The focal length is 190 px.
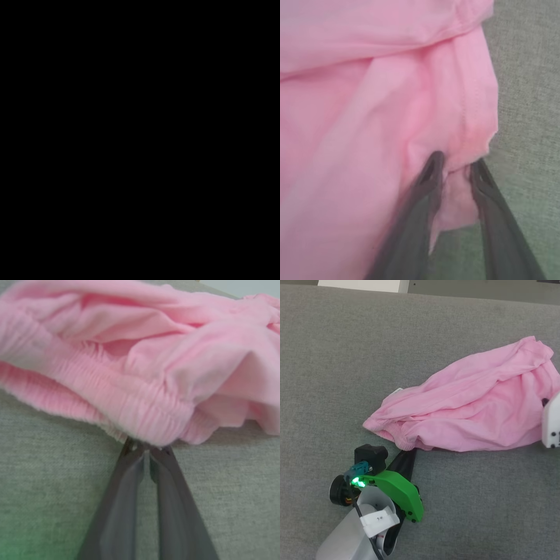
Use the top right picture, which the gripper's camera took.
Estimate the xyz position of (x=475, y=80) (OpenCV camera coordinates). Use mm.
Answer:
(27, -29, 91)

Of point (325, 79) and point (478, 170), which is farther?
point (325, 79)

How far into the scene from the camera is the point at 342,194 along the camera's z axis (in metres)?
0.09

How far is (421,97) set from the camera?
0.324ft

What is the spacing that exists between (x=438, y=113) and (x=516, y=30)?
0.07 m

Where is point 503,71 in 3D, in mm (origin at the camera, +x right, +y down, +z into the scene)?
(47, -38, 101)

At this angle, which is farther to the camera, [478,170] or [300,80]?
[300,80]

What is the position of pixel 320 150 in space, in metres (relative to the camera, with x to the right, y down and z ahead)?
(-0.044, 0.005, 0.094)

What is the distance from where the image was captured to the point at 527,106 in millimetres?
96

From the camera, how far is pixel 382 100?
0.312 ft

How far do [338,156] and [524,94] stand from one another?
9.8cm

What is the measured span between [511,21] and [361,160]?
0.12 m

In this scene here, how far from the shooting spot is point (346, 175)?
9.1 cm

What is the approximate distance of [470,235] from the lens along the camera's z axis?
85 millimetres

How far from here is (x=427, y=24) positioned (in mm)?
93

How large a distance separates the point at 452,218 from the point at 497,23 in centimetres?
11.4

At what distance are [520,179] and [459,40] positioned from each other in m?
0.08

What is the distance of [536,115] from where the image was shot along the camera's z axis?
94mm

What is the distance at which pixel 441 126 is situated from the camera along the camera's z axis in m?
0.09

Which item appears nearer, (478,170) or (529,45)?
(478,170)

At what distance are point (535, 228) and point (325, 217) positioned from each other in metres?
0.09
